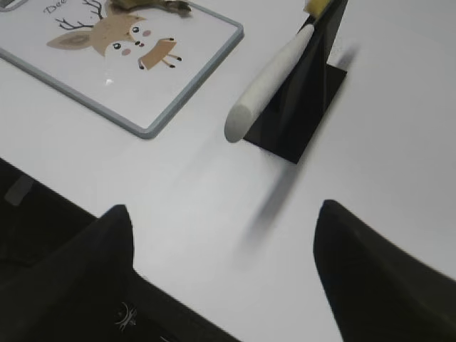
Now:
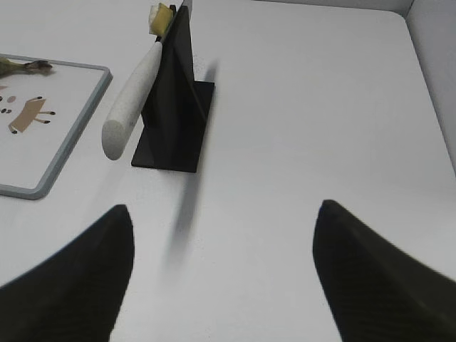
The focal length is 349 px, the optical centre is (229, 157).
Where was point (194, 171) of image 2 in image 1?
[296, 162]
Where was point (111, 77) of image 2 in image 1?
[242, 35]
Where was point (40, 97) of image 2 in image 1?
[172, 39]
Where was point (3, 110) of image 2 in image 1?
[137, 43]
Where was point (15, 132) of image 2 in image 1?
[142, 67]
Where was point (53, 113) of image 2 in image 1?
[180, 59]
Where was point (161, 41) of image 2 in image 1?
[314, 24]
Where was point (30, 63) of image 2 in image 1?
[173, 1]
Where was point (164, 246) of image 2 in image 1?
[245, 228]
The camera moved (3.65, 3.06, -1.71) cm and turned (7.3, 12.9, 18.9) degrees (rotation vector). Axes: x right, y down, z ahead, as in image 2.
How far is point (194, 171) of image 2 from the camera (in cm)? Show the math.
Match in image 1: (296, 162)
Lens distortion: small
Corrected for the turn = (296, 162) rotated by (-7.3, -12.9, -18.9) degrees = (223, 197)
Disparity in x = 223 − 194 = 29 px
Pixels from centre = 223 − 229 = -6 px
Depth = (focal length × move right − pixels from centre × move ahead) / disparity = (349 × 3.65 − (-6) × (-1.71)) / 29 = (1273.85 − 10.26) / 29 = 1263.59 / 29 = 43.6 cm
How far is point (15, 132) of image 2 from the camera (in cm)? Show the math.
Match in image 1: (142, 67)
Lens distortion: small
Corrected for the turn = (142, 67) rotated by (-7.3, -12.9, -18.9) degrees = (36, 155)
Disparity in y = 155 − 132 = 23 px
Pixels from centre = 155 − 157 = -2 px
Depth = (focal length × move down − pixels from centre × move ahead) / disparity = (349 × 3.06 − (-2) × (-1.71)) / 23 = (1067.94 − 3.42) / 23 = 1064.52 / 23 = 46.3 cm
